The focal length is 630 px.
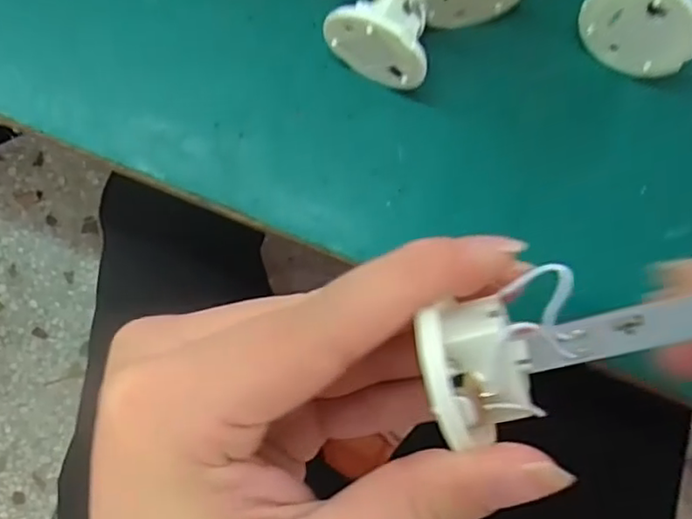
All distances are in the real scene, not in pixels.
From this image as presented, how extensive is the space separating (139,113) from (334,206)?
8.5cm

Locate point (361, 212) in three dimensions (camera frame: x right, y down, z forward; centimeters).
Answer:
(0.4, -1.7, 25.2)

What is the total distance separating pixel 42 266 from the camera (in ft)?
3.21

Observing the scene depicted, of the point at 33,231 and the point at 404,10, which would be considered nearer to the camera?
the point at 404,10

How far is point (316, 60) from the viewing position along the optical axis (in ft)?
0.84

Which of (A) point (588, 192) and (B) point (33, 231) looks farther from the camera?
(B) point (33, 231)

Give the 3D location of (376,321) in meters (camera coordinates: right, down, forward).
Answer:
(0.005, 0.013, 0.126)

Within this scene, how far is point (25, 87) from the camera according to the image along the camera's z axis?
250 mm

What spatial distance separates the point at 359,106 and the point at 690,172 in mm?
124

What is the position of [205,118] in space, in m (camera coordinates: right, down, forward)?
(-0.056, -0.055, 0.253)

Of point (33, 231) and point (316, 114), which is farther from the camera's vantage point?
point (33, 231)

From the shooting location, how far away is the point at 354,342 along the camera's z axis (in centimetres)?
12.4

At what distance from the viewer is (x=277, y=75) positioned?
0.26m

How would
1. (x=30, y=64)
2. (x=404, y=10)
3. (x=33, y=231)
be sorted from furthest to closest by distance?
(x=33, y=231), (x=30, y=64), (x=404, y=10)

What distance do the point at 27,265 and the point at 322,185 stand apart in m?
0.89

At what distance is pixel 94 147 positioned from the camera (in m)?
0.25

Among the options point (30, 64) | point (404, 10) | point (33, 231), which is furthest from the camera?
point (33, 231)

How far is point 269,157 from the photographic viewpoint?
25.4 cm

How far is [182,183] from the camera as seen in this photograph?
0.25 m

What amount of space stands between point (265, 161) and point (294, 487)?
0.484 feet

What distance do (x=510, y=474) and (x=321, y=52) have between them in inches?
7.25

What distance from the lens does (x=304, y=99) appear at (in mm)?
256

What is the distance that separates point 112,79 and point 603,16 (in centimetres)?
18.0
